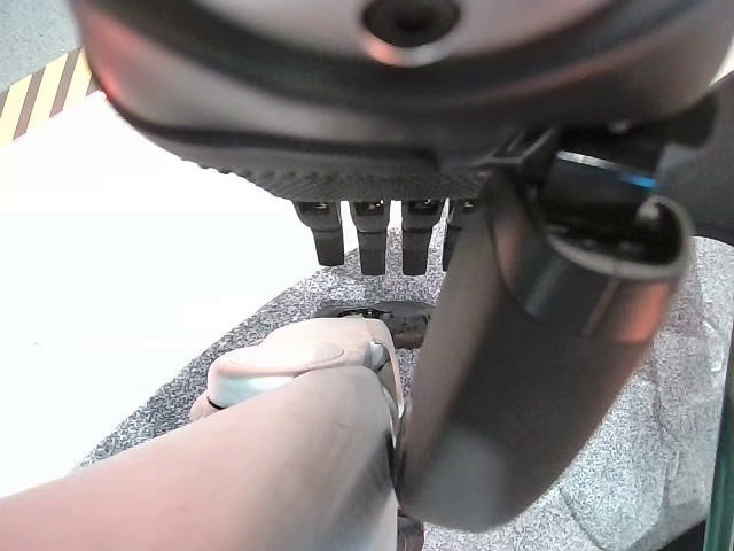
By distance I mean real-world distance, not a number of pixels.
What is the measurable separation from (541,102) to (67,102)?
0.67 metres

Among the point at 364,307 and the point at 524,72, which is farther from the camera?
the point at 364,307

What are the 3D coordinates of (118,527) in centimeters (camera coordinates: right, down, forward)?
(-4.7, 4.2, 6.1)

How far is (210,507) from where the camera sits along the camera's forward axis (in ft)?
0.24

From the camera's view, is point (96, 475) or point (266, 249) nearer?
point (96, 475)

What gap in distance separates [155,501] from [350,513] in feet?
0.16

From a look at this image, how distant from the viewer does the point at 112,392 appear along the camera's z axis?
0.46 m

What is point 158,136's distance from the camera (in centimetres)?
6.0

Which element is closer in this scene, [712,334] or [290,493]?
[290,493]

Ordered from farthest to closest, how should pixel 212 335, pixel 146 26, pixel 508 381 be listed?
pixel 212 335
pixel 508 381
pixel 146 26

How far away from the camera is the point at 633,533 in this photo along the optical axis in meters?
0.53

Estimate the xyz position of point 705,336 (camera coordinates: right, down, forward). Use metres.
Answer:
(0.520, 0.076, 0.560)

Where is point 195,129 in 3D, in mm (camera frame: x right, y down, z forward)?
(-32, -27, 58)

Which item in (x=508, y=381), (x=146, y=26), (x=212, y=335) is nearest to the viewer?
(x=146, y=26)

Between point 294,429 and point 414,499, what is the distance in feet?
0.14

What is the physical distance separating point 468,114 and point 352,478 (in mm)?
104

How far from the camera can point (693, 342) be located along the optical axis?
559 millimetres

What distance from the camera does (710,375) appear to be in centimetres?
55.3

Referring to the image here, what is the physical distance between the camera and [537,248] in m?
0.05

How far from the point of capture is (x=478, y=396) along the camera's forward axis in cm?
7.1

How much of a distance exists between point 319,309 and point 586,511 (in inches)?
19.64

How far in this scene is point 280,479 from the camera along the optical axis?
0.09m

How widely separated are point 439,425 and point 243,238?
18.66 inches
